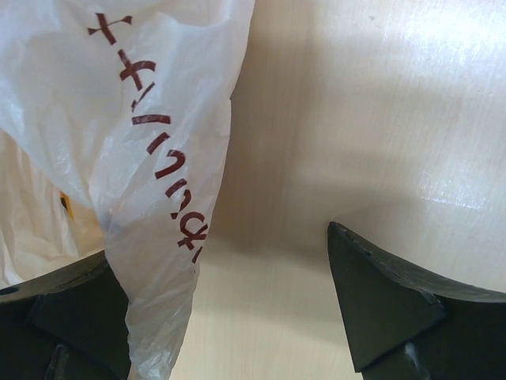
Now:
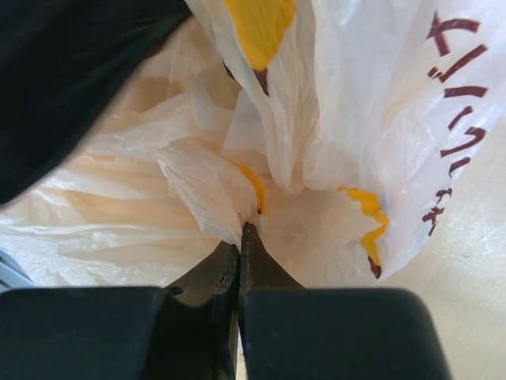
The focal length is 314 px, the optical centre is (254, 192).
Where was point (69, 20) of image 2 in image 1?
out of view
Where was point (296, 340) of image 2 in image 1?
on the gripper
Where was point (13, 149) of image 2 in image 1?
out of view
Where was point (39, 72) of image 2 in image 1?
out of view
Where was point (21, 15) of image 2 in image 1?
out of view
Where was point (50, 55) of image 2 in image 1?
out of view
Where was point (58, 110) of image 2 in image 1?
out of view
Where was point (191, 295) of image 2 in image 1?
on the gripper
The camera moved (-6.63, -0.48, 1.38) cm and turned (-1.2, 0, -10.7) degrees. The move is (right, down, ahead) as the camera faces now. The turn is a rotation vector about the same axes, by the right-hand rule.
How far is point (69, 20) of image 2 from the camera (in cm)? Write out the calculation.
Same point in image 1: out of view, so can't triangulate
Depth by eye ≈ 7.0 cm
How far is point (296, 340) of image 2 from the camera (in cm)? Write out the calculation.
Same point in image 1: it moves with the camera, so can't triangulate
Depth by eye ≈ 3.0 cm
